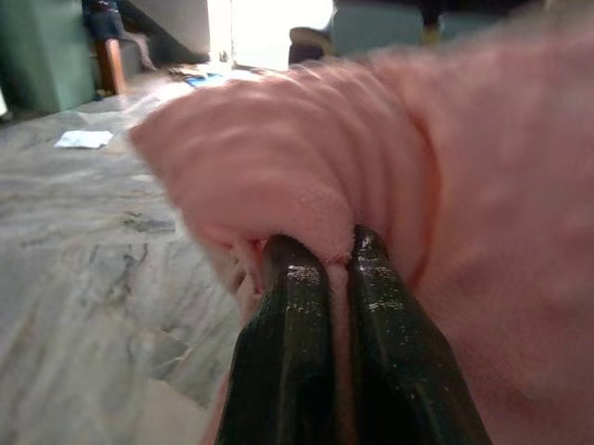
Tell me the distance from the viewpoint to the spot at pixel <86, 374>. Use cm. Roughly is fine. 85 centimeters
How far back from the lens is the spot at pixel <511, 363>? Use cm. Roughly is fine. 8 centimeters
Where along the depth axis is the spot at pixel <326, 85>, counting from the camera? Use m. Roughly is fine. 0.14 meters
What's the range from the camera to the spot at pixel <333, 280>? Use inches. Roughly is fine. 3 inches
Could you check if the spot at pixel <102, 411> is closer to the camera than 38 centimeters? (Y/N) N
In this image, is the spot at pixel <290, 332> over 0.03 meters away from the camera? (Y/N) Y
